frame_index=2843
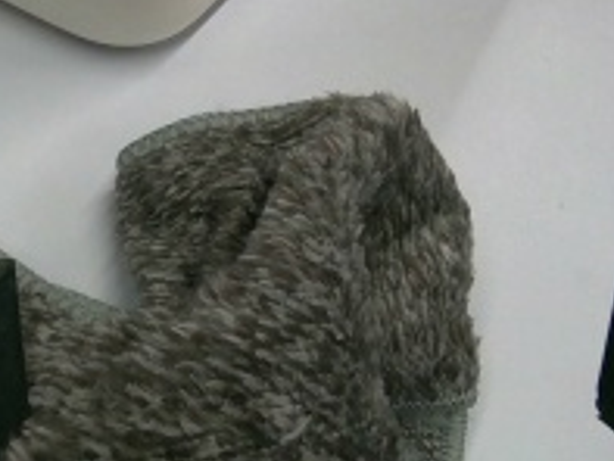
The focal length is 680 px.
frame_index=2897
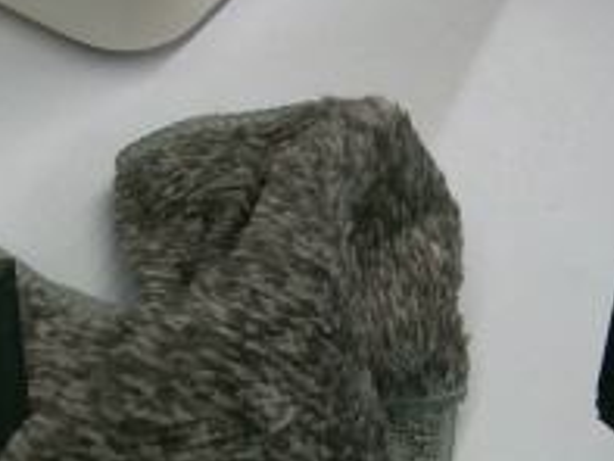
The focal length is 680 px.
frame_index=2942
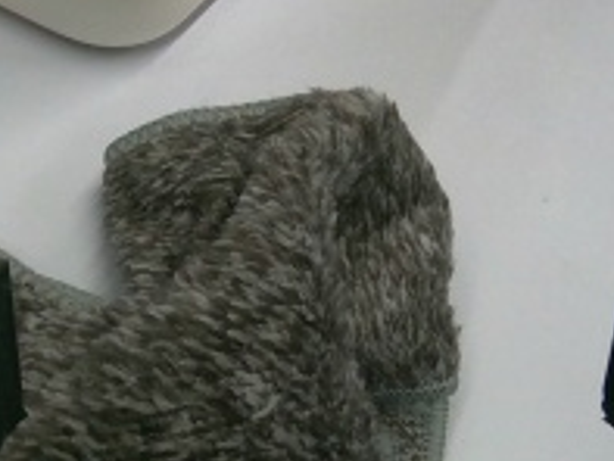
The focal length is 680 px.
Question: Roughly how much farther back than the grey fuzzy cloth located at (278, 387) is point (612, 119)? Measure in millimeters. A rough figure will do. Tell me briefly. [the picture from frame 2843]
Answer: Just about 157 mm.

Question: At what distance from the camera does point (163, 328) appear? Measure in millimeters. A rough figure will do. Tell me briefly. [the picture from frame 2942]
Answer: Close to 110 mm.

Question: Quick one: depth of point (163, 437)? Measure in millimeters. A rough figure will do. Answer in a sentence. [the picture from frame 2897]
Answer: It's about 103 mm away.

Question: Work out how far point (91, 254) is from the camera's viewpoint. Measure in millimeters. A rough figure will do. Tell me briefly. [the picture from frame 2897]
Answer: 191 mm, roughly.

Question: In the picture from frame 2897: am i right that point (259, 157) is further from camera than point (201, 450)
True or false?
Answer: true

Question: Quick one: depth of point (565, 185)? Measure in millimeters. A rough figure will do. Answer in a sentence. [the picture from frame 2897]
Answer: I'd estimate 246 mm.

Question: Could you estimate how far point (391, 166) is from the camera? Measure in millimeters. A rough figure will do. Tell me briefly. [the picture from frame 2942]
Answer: About 171 mm.

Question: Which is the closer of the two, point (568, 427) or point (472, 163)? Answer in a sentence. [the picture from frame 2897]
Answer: Pretty sure it's point (568, 427).

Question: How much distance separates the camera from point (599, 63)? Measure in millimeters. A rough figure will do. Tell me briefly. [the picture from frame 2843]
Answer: Roughly 280 mm from the viewpoint.

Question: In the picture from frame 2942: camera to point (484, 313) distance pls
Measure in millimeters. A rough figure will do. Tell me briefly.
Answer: Looks like 208 mm.

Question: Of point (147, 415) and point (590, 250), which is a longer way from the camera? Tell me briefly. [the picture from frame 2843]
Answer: Point (590, 250), by depth.

